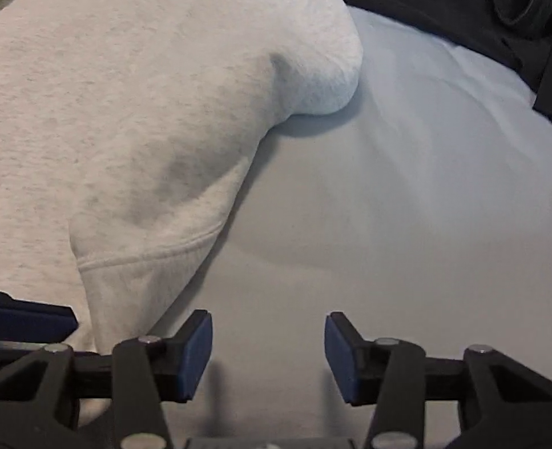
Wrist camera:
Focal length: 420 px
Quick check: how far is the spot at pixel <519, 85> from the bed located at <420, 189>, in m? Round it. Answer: Roughly 0.28 metres in a straight line.
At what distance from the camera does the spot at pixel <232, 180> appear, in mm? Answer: Roughly 236 millimetres.
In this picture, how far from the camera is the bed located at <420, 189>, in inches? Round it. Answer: 11 inches.
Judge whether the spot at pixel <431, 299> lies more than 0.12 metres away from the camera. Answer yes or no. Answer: Yes
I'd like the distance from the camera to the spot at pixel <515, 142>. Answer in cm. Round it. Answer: About 35 centimetres from the camera.
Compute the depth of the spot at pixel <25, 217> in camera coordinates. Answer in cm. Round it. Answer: Somewhere near 21 centimetres.
